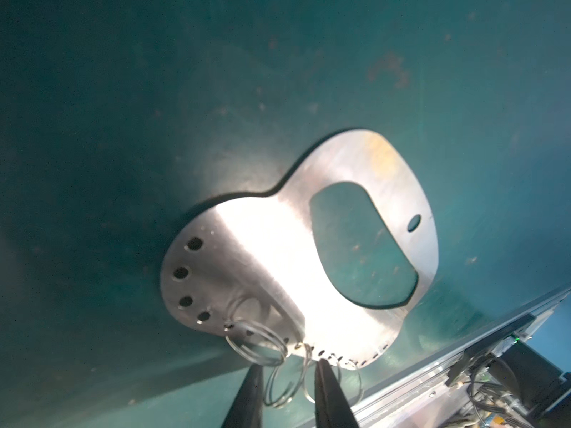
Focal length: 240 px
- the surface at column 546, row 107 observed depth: 4.3 inches
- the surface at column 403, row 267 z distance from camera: 4.6 inches
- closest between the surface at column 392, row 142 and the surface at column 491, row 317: the surface at column 392, row 142
